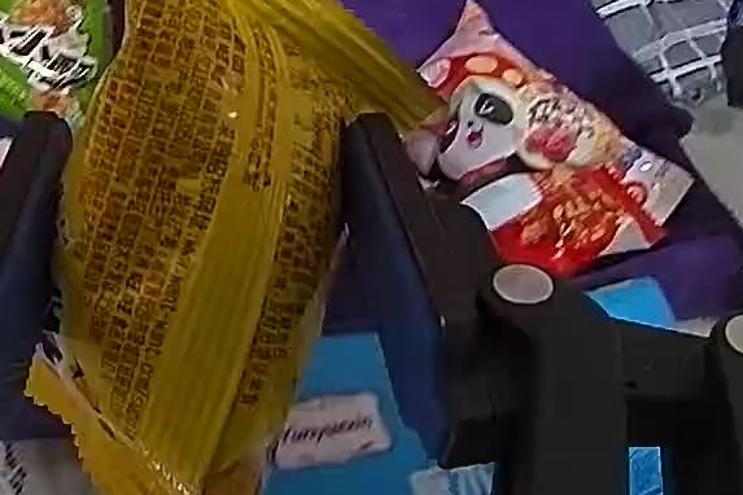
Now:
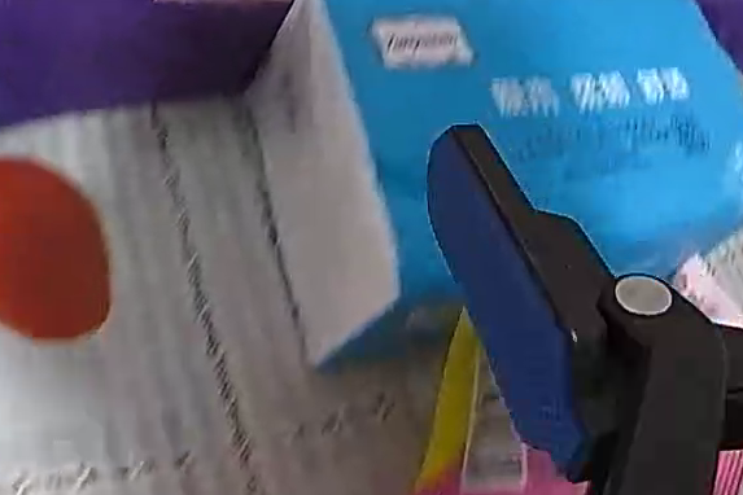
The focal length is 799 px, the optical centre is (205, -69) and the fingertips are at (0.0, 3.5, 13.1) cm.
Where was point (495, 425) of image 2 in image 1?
out of view
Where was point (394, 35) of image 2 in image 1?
[293, 426]
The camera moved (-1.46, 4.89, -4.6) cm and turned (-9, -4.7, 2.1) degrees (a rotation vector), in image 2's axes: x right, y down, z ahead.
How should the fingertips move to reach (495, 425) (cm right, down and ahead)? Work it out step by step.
Same point in image 1: out of view, so can't triangulate
Estimated depth: about 14.8 cm
Right of the camera: about 6.6 cm
Down from the camera: about 11.3 cm
From the fingertips = (right, down, depth) - fingertips = (6.6, 11.3, 14.8) - (0.0, 3.5, 13.1) = (6.6, 7.8, 1.7) cm
Would the fingertips close on that exact spot? no
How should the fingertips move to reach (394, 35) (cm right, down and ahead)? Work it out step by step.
Same point in image 1: (293, 426)
Lens distortion: too large to triangulate
Estimated depth: about 19.3 cm
Right of the camera: about 4.7 cm
Down from the camera: about 2.6 cm
From the fingertips = (right, down, depth) - fingertips = (4.7, 2.6, 19.3) - (0.0, 3.5, 13.1) = (4.7, -0.9, 6.2) cm
Would the fingertips close on that exact spot? no
